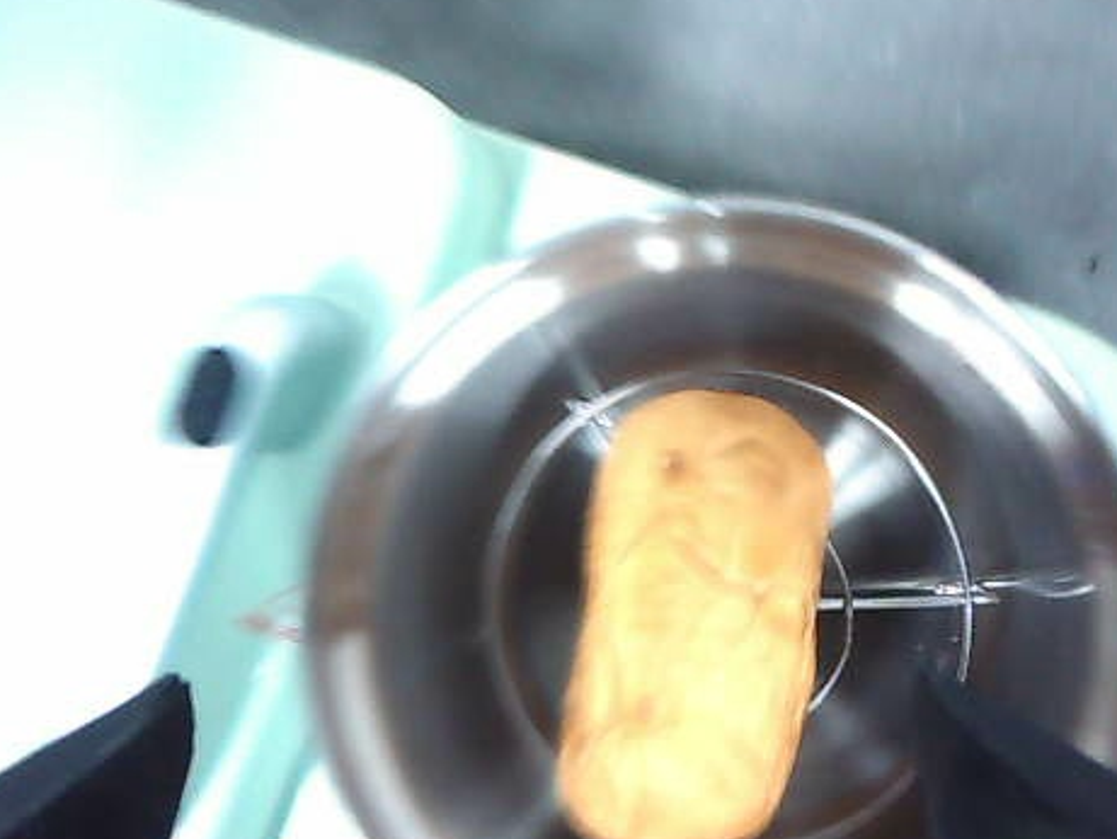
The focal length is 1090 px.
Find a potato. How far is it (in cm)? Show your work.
Location: (711, 508)
Endpoints: (585, 613), (811, 641)
Apparent size = √((811 - 585)² + (641 - 613)²) = 228 px
Physical size ≈ 4.1 cm
Depth = focal length × physical size / apparent size = 1090 × 4.1 / 228 = 19.6 cm
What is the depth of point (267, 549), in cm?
26.1
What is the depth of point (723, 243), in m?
0.191
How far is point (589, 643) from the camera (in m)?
0.203
